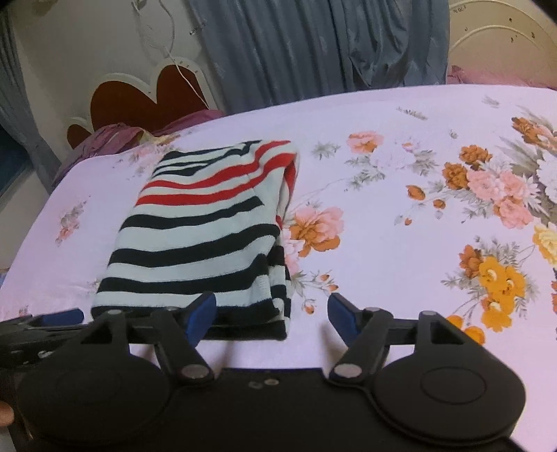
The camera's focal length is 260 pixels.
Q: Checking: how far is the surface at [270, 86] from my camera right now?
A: 53.1 inches
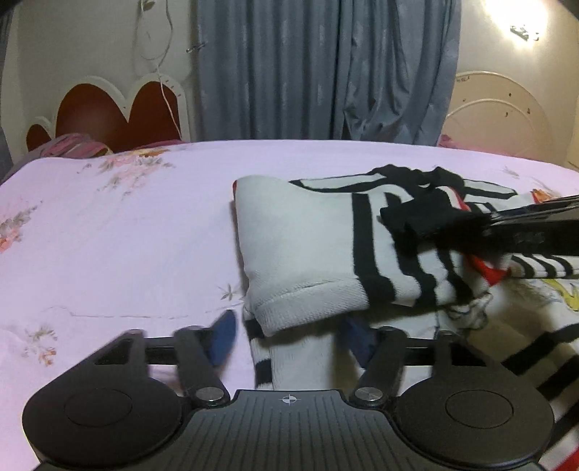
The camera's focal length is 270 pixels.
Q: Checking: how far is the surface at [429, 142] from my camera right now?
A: 51.2 inches
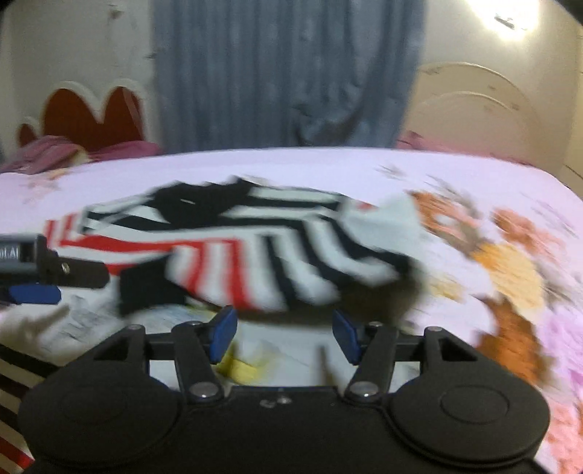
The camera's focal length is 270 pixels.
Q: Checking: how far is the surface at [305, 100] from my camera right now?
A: 50.7 inches
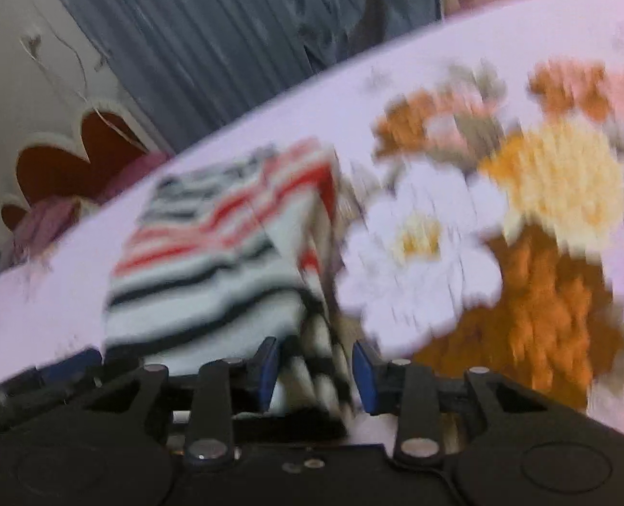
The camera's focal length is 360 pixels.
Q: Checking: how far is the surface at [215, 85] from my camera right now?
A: 55.7 inches
